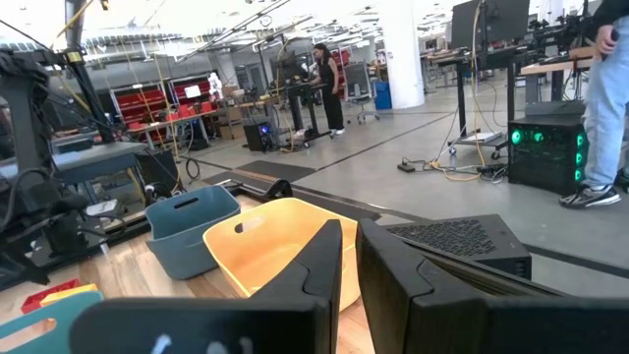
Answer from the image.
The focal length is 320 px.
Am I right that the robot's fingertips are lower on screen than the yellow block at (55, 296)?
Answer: no
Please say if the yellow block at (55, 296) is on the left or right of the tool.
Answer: left
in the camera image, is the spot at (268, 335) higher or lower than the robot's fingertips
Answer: lower
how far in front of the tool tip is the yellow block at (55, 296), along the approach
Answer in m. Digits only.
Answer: 0.186
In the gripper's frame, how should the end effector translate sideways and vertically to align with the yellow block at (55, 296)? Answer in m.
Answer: left 0.302, then down 0.190
